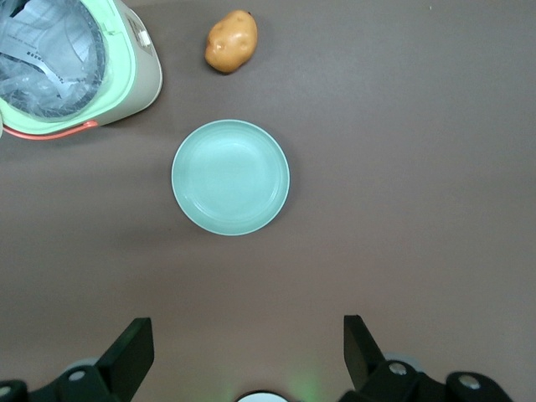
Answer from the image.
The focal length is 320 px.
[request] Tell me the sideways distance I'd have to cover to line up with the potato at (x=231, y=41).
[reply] Best guess: 5.0 cm left.
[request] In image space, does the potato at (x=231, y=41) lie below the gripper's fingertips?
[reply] No.
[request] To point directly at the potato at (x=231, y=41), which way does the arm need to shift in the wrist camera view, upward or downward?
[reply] Up.
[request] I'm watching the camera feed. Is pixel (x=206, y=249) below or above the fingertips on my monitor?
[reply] Pixel (x=206, y=249) appears above the fingertips in the frame.
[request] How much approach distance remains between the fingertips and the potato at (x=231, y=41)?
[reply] About 33.9 cm, forward only.
